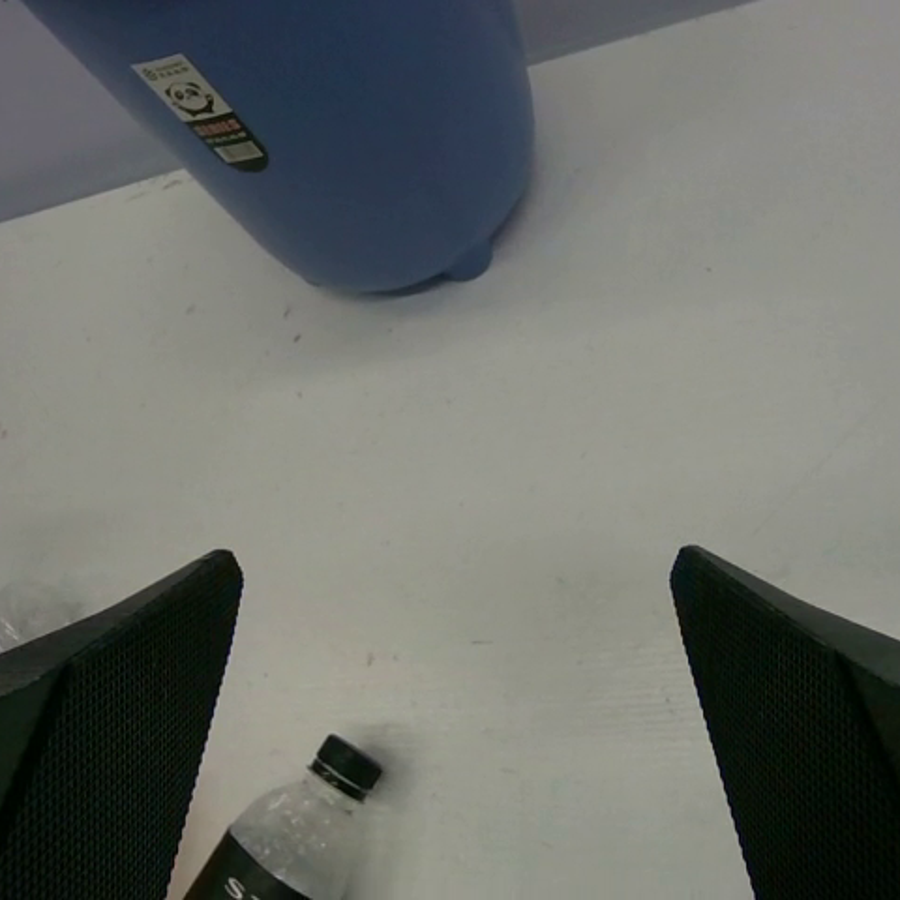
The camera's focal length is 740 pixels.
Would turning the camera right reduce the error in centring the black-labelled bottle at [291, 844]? no
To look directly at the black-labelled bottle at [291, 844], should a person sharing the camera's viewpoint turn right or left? left
